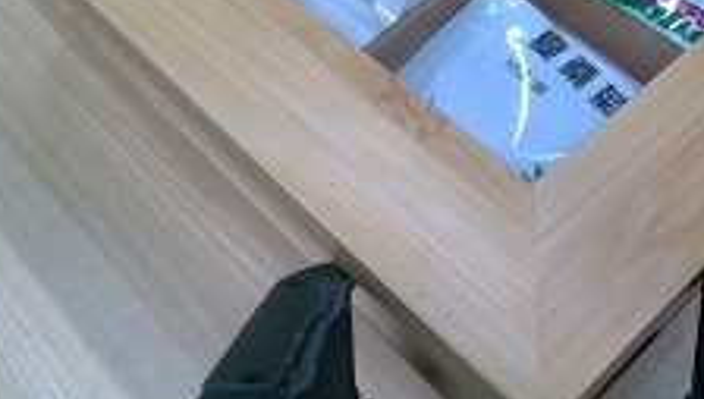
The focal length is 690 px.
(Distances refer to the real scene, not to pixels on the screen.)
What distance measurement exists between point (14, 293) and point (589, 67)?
181 millimetres

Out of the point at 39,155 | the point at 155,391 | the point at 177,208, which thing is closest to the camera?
the point at 155,391

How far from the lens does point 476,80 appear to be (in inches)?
5.63

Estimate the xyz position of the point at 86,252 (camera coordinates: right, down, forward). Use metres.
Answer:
(-0.080, 0.017, 0.225)

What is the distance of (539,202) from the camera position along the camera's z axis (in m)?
0.082

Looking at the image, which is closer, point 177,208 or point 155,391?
point 155,391

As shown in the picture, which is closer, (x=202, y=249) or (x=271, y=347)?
(x=271, y=347)

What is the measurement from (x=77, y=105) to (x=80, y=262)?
6.1 cm

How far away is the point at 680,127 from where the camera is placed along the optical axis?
0.085 meters

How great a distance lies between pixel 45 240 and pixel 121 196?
26 millimetres

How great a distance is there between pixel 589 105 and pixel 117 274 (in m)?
0.151

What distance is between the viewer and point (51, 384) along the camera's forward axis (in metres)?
0.206

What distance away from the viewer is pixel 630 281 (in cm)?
7.5

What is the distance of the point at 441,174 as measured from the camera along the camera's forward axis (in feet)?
0.282

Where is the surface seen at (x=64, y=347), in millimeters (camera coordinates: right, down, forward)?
(-82, 44, 211)

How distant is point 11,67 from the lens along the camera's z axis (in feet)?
0.891

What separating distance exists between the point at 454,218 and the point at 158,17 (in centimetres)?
5.2

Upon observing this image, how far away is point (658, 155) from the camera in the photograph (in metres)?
0.083

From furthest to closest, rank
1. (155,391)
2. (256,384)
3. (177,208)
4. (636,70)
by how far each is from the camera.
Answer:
(177,208) > (155,391) > (636,70) > (256,384)

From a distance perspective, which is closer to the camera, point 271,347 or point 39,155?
point 271,347

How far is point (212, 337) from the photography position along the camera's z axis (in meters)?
0.202

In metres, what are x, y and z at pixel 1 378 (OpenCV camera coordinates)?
(-0.099, 0.052, 0.211)

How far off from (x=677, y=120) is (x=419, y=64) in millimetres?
69
